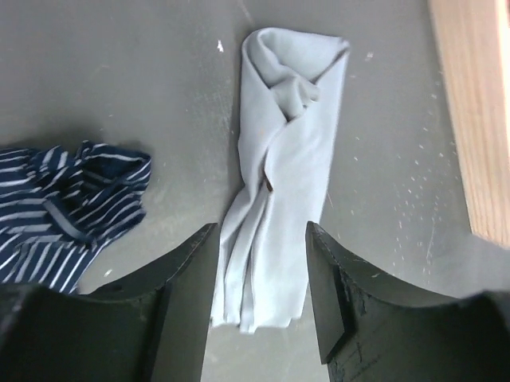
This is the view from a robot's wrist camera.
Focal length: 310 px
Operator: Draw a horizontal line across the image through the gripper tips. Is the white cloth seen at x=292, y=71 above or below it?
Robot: Above.
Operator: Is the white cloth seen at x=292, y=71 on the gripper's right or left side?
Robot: right
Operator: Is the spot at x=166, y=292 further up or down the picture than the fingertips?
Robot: Down.
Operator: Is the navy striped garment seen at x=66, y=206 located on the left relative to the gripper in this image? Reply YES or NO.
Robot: YES.
